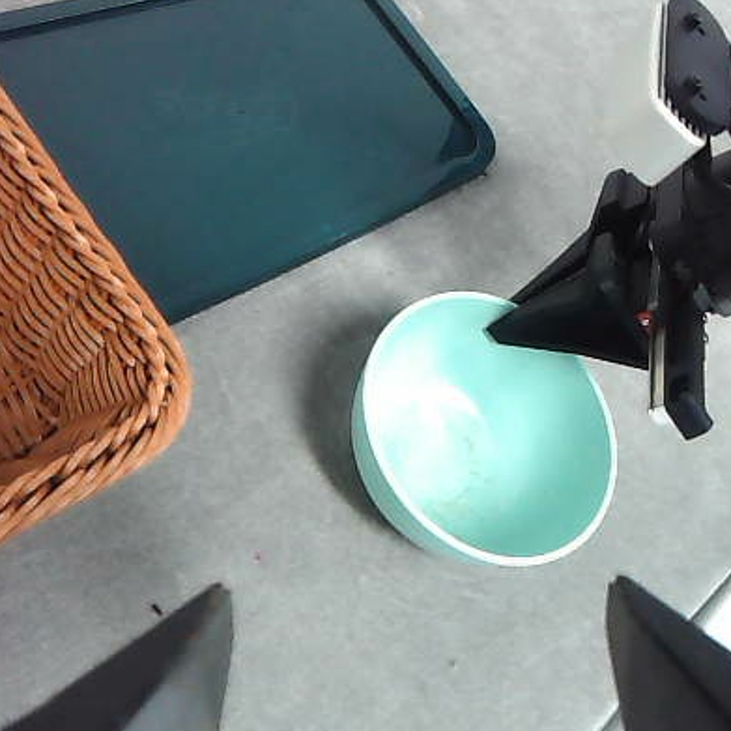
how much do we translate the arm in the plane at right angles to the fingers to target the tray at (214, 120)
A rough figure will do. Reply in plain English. In its own frame, the gripper should go toward the tray at (214, 120) by 103 mm to the left and 54 mm up.
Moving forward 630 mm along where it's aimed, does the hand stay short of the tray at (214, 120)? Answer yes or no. no
